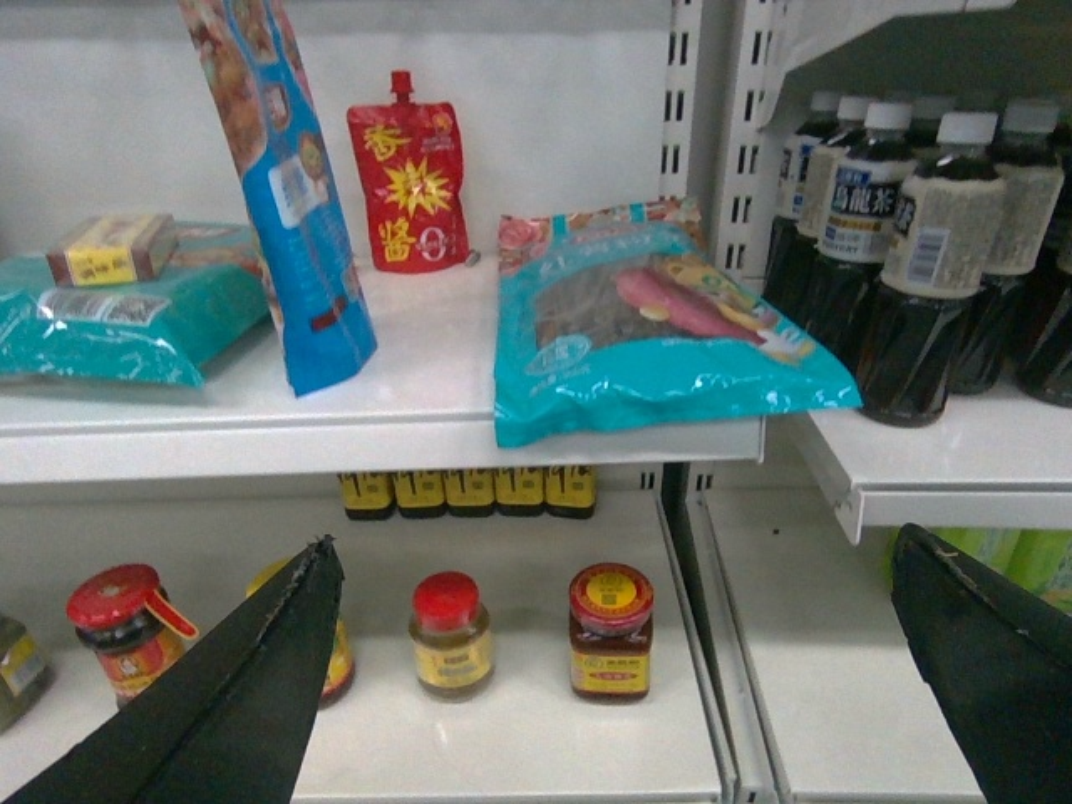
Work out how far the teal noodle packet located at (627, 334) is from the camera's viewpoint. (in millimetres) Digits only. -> 407
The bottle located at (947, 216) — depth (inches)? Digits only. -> 16.5
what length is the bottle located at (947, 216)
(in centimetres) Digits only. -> 20.7
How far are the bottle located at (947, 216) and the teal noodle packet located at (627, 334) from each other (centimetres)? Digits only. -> 21.7
